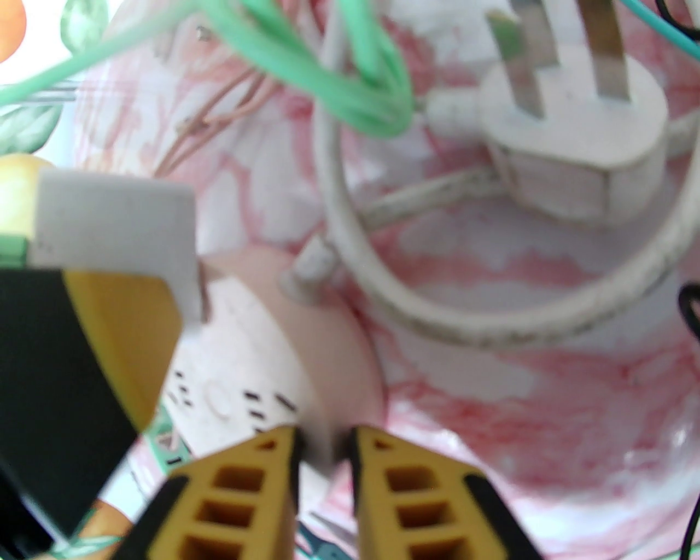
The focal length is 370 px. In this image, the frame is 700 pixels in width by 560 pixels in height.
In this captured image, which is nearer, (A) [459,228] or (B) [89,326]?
(B) [89,326]

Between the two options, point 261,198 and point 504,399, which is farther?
point 261,198

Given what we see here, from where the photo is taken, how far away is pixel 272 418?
3.77 inches

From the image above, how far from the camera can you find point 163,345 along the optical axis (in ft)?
0.252

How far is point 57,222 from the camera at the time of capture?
0.070 metres

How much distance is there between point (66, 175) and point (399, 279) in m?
0.094

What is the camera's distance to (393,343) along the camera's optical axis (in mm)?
102

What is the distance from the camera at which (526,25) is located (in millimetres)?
61

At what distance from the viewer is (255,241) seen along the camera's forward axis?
0.138m

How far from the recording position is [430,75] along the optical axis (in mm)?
82

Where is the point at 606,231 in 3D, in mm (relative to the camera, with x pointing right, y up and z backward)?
(60, 8, -60)

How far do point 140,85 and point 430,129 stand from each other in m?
0.228

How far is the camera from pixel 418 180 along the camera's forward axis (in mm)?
90

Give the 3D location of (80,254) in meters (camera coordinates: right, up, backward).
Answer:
(-0.061, 0.003, -0.074)

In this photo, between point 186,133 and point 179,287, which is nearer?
point 179,287

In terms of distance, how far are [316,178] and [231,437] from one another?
9.1 cm

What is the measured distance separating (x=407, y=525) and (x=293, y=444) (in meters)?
0.033
